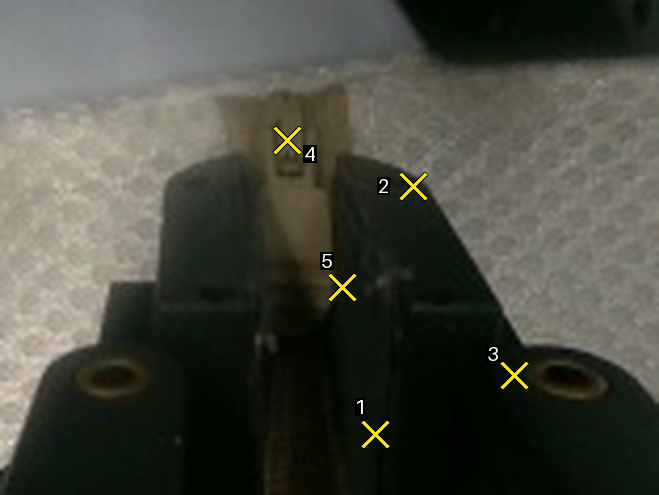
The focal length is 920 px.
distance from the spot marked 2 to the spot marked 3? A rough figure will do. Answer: That's roughly 1 in.
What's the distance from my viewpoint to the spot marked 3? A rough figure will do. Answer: Its depth is about 3 in.
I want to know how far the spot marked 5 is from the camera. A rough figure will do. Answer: That's 4 in.
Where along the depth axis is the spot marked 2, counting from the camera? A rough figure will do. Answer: Maybe 4 in.
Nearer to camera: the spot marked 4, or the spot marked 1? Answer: The spot marked 1 is the nearer one.
